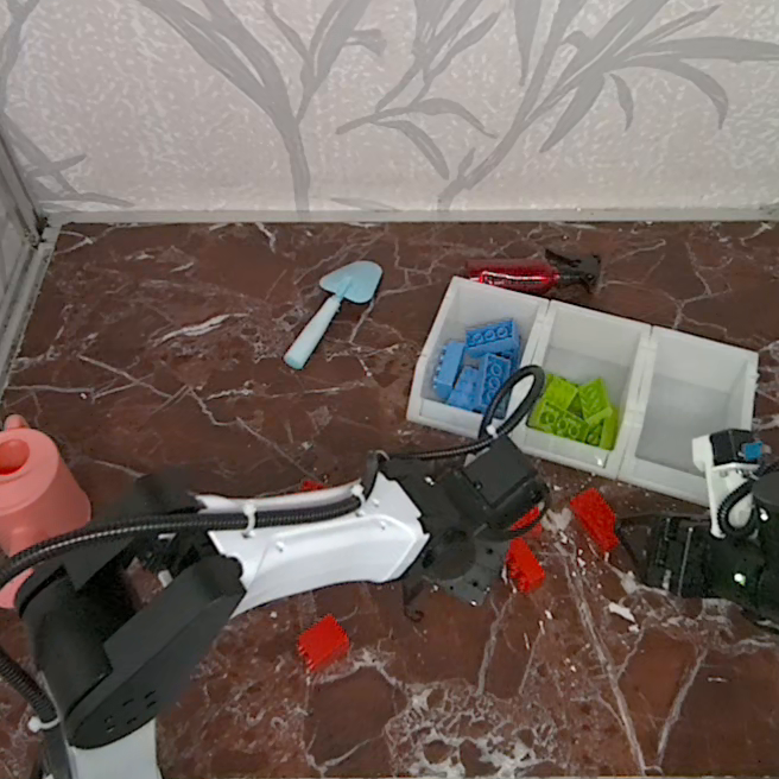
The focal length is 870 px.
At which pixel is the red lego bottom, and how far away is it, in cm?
(324, 643), 84.0 cm
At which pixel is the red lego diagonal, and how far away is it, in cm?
(594, 511), 92.8 cm
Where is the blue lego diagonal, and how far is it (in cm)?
(447, 365), 104.2 cm
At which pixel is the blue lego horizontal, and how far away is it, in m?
(504, 336), 1.043 m
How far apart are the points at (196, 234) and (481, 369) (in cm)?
46.2
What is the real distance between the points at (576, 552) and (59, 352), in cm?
66.5
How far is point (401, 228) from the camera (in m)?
1.22
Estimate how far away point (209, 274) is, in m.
1.17
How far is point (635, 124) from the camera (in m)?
1.16
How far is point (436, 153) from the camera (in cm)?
119.8
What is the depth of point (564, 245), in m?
1.21
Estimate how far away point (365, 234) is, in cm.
121.9
